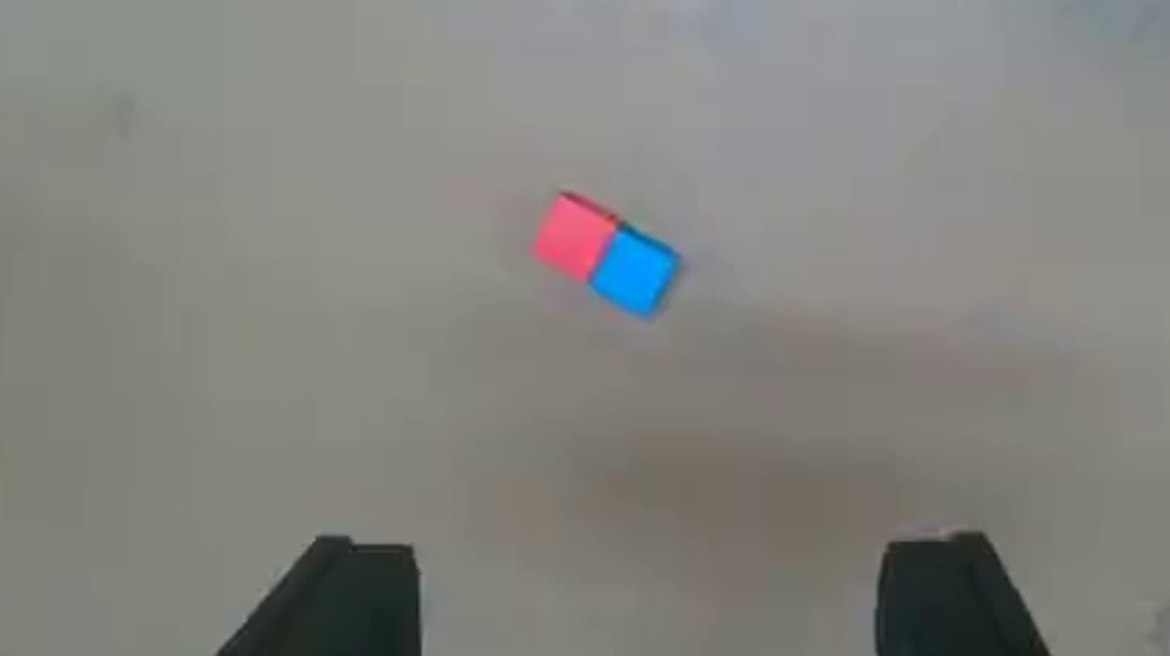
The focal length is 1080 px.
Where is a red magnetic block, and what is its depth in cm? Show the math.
Position in the image: (579, 233)
Opposite edges: (558, 265), (591, 204)
Apparent size = √((591 - 558)² + (265 - 204)²) = 69 px
True size ≈ 3.7 cm
Depth = focal length × true size / apparent size = 1080 × 3.7 / 69 = 57.9 cm
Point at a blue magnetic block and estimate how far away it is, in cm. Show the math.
Position in the image: (635, 274)
Opposite edges: (618, 302), (653, 238)
Apparent size = √((653 - 618)² + (302 - 238)²) = 73 px
True size ≈ 3.8 cm
Depth = focal length × true size / apparent size = 1080 × 3.8 / 73 = 56.2 cm
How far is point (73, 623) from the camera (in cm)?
63.4
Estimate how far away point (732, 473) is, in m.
0.61
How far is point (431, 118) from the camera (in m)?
0.59
